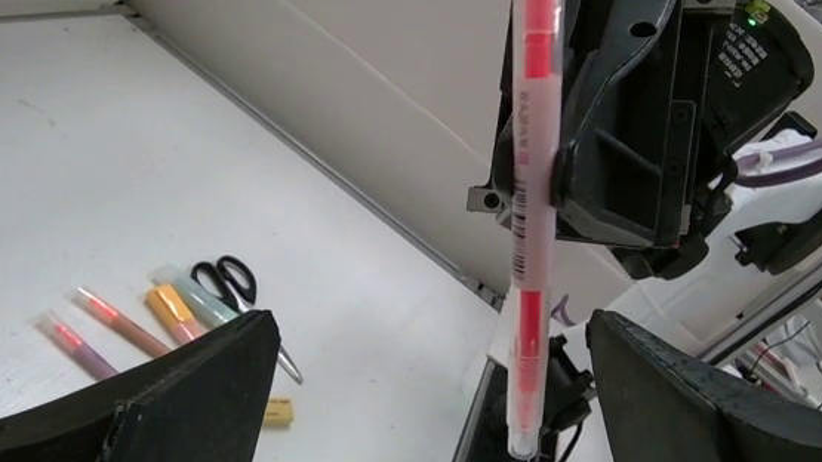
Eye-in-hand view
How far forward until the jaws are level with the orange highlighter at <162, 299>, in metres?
Around 0.215 m forward.

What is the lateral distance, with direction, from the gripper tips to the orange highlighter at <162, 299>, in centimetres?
Roughly 25.5 cm to the left.

